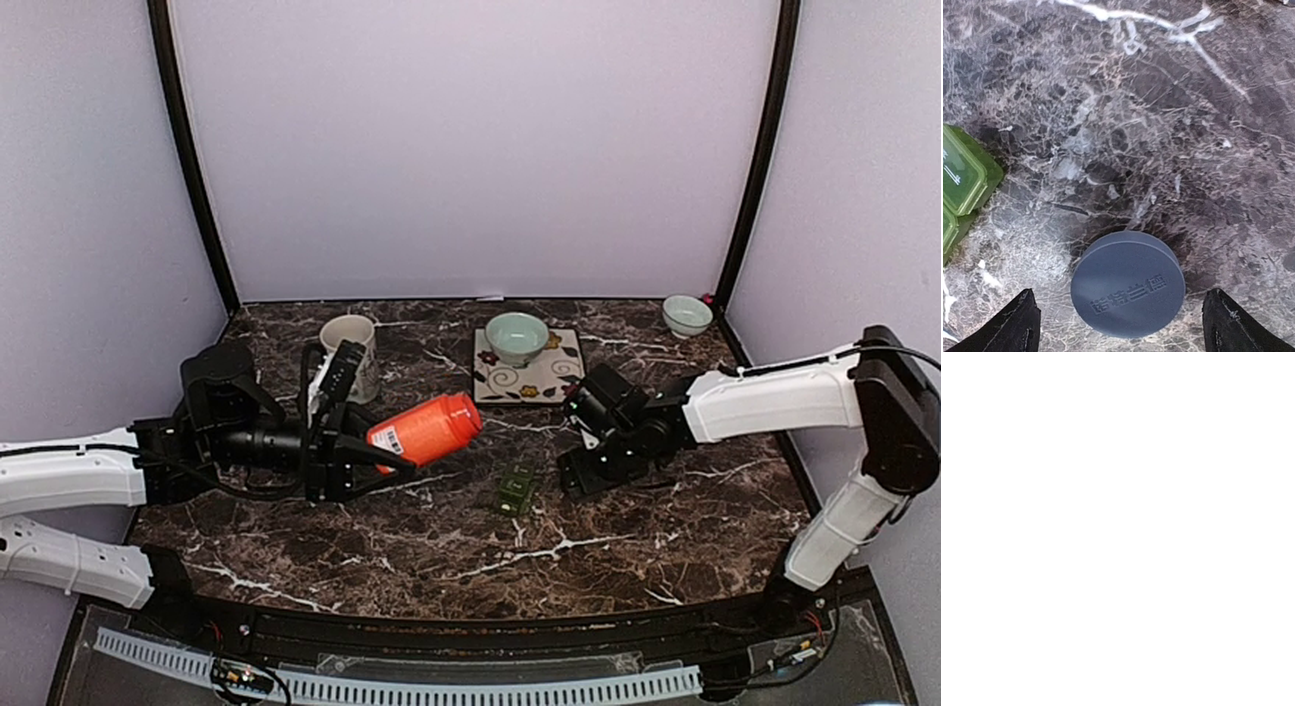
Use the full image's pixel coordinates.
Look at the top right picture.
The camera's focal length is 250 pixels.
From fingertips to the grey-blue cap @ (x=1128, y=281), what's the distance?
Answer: Approximately 1.1 cm.
